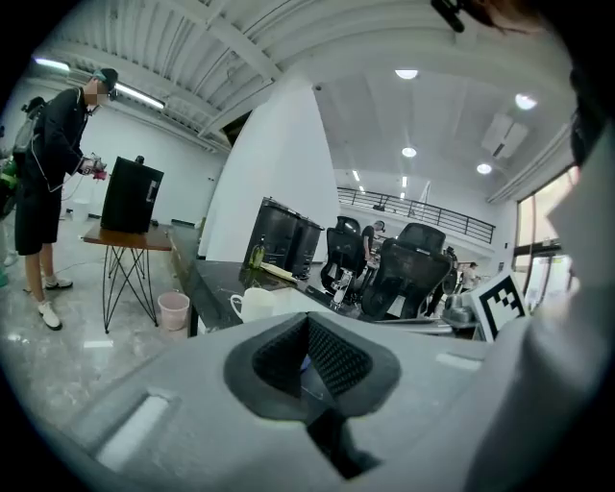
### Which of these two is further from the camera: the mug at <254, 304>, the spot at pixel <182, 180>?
I'd go with the spot at pixel <182, 180>.

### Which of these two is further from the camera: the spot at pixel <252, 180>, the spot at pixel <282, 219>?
I'd go with the spot at pixel <282, 219>.

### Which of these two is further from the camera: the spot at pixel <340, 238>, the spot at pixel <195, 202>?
I'd go with the spot at pixel <195, 202>.

